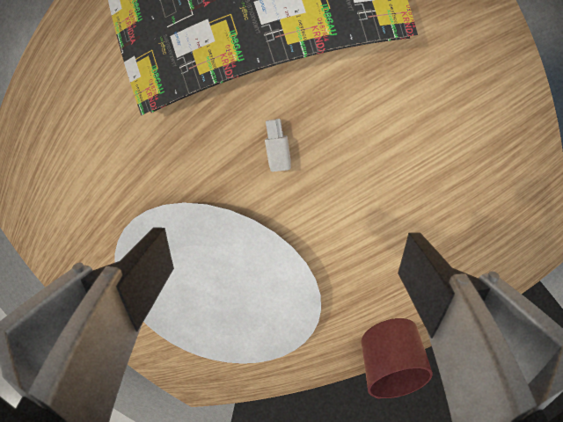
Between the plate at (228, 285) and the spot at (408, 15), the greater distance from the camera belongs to the plate at (228, 285).
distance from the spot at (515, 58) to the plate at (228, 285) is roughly 388 millimetres
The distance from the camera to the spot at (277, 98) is 205 millimetres.
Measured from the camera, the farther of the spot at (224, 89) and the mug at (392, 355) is the mug at (392, 355).
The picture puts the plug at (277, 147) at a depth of 212 millimetres.
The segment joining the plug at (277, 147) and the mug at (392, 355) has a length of 254 millimetres.
